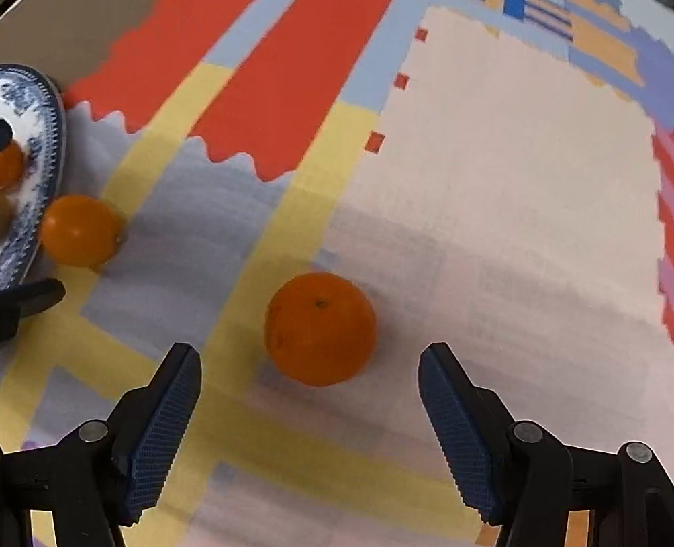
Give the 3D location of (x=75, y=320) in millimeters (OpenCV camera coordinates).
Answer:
(-116, 23, 158)

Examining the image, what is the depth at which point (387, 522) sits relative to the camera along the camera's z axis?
14.5 centimetres

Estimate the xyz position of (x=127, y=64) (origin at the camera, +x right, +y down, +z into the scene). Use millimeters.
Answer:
(-128, -126, 206)

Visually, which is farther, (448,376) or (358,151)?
(358,151)

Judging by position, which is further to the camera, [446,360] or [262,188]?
[262,188]

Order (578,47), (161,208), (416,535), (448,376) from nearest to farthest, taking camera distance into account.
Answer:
(448,376), (416,535), (161,208), (578,47)

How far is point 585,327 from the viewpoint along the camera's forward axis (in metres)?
0.176

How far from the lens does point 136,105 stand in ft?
0.644

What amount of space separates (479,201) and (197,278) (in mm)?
137

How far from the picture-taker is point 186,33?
217 mm

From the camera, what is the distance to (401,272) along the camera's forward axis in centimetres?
17.8

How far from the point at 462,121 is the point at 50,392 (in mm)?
246

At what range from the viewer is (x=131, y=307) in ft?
0.534

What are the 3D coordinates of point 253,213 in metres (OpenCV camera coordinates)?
(-0.037, -0.027, 0.181)

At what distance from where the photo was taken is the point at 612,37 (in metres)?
0.262

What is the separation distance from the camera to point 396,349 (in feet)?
0.549

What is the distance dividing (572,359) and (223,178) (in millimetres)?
187

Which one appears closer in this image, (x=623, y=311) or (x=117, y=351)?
(x=117, y=351)

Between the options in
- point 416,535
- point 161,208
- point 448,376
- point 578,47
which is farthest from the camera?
point 578,47

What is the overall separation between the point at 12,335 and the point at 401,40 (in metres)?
0.253

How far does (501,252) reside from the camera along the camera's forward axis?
0.185 m

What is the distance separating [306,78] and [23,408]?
0.223 m

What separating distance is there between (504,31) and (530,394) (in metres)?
0.239
